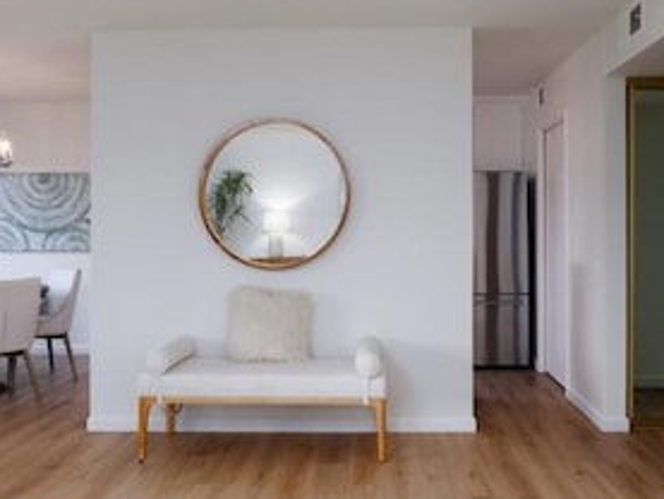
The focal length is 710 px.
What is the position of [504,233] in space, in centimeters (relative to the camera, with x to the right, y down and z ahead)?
(154, -14, 615)

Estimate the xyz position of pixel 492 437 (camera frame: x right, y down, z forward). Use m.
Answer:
(0.99, 1.14, 4.28)

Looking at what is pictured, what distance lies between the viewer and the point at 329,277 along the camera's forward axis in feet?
14.6

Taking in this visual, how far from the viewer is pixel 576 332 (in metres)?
5.05

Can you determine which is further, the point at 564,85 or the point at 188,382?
the point at 564,85

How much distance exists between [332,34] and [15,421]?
3.25 metres

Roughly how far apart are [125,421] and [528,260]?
358cm

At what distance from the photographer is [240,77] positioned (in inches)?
176

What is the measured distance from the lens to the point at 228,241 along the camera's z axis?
4.47 m

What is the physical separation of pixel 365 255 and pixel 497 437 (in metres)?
1.37

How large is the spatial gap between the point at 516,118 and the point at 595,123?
1.96 metres

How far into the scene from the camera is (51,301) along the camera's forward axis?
650 centimetres

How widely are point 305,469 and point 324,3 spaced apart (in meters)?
2.51

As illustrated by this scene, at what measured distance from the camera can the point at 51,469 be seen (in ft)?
12.6

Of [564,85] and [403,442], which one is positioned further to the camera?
[564,85]

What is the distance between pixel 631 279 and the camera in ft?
14.2

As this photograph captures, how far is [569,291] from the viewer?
5.21 m

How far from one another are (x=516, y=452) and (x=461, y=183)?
1.62 m

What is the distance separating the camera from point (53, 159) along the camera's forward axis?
7.11 metres

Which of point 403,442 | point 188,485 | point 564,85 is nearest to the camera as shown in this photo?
point 188,485

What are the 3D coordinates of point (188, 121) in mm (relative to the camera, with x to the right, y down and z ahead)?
(-888, -809, 4483)

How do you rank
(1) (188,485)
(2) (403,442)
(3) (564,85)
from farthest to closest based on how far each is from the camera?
(3) (564,85)
(2) (403,442)
(1) (188,485)
